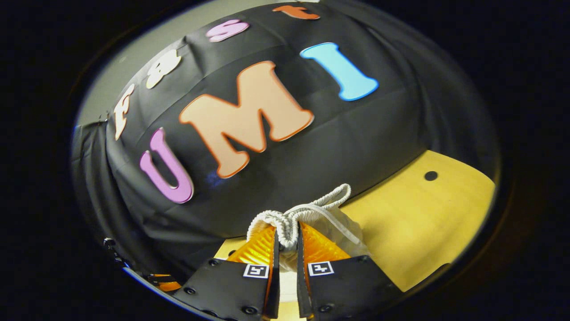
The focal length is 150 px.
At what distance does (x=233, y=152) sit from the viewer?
387 mm

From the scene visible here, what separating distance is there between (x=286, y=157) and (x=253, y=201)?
20.6 centimetres

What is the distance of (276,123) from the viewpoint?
0.365 meters

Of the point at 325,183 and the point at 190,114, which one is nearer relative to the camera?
the point at 190,114

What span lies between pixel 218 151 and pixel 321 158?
30.2 cm

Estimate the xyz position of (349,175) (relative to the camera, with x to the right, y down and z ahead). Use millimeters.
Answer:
(208, 42, 429)

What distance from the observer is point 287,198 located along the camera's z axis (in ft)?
1.505

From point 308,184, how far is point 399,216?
297mm

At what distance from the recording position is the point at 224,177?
416 millimetres

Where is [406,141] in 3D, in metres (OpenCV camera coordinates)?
(0.450, -0.097, 0.382)

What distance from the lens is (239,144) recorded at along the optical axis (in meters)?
0.379

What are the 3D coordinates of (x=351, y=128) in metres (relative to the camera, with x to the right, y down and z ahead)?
(0.194, -0.119, 0.373)

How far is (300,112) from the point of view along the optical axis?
357 mm

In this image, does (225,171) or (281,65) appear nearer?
(281,65)

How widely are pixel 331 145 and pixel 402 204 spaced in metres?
0.294

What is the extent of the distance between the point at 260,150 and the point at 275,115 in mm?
117

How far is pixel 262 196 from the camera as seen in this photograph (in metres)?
0.452

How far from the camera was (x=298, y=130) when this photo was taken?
376 mm

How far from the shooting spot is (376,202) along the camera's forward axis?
0.361 metres

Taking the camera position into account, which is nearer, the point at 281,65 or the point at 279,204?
the point at 281,65

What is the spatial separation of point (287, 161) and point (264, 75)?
0.939 ft
